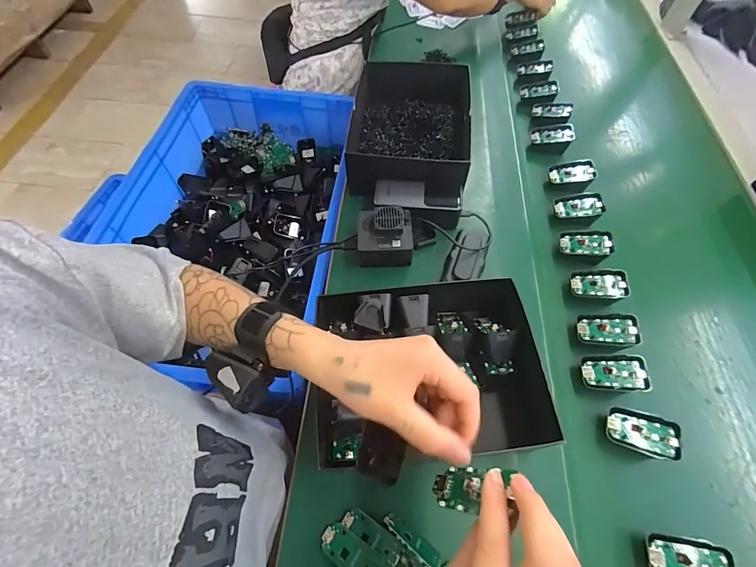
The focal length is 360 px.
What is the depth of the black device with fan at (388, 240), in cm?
52.0
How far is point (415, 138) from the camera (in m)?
0.577
